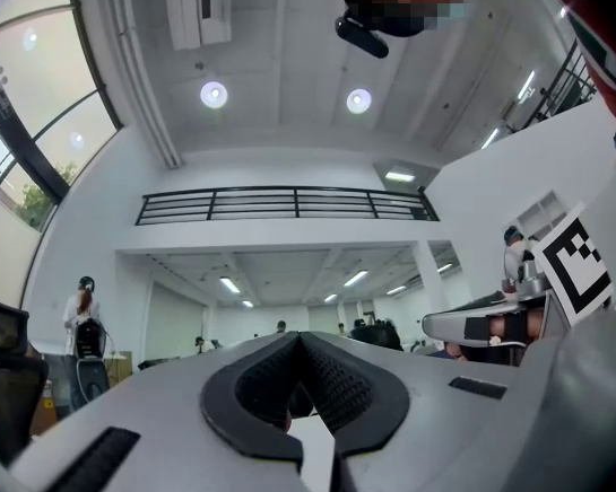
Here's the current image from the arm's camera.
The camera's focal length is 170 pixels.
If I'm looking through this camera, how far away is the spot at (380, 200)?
327.5 centimeters.
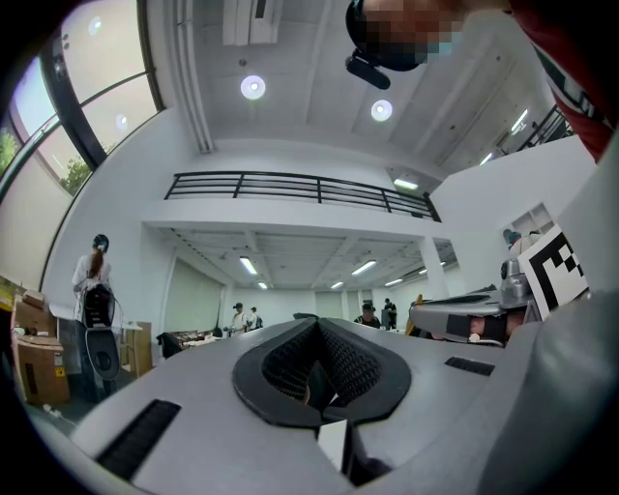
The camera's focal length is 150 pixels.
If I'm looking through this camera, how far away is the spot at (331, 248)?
332.9 centimeters.
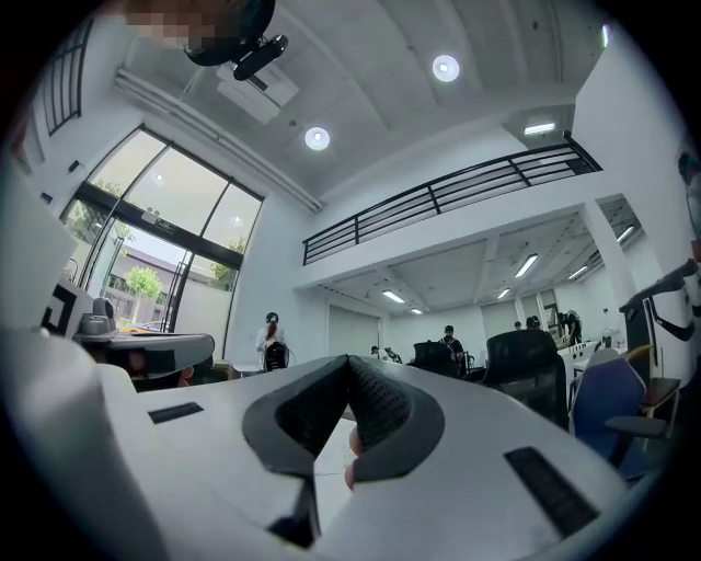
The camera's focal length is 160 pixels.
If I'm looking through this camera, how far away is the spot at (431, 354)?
110.4 centimeters.
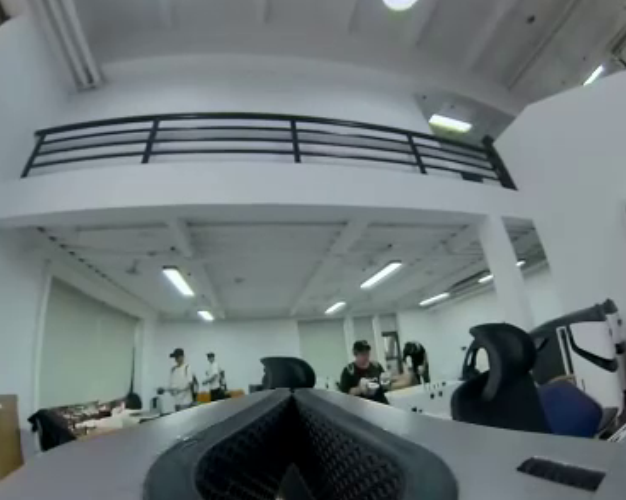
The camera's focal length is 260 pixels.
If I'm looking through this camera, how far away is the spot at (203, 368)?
548.1 centimeters.
